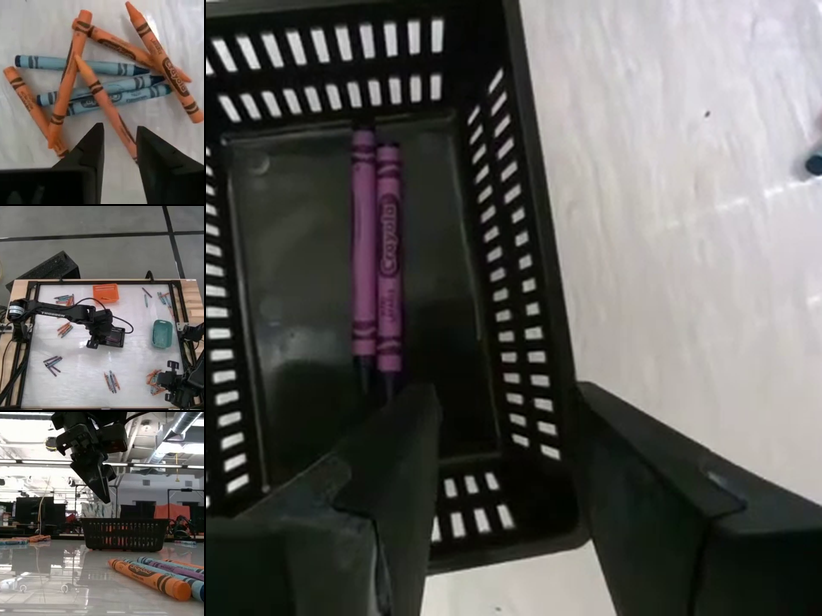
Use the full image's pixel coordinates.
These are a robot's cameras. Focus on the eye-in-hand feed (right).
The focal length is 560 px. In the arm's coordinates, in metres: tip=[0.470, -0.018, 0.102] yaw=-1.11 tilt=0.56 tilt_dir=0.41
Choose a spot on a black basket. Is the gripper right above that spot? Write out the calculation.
Black basket: at (490, 207)
Going straight down, the gripper lands at: (473, 419)
Offset right in the image ≈ 0.005 m
Offset up in the image ≈ 0.069 m
Image right, in the arm's axes = (cos(yaw), sin(yaw)) = (cos(-1.11), sin(-1.11)) = (0.445, -0.896)
Image up, in the arm's axes = (-sin(yaw), cos(yaw)) = (0.896, 0.445)
Move = offset right × image right + offset up × image up = 0.005 × (0.445, -0.896) + 0.069 × (0.896, 0.445) = (0.064, 0.026) m
Goal = tip + move = (0.470, -0.018) + (0.064, 0.026) = (0.534, 0.008) m
Distance to move = √(0.064² + 0.026²) = 0.069 m
Lined up (within 0.02 m)? 0.069 ≥ 0.02, so no
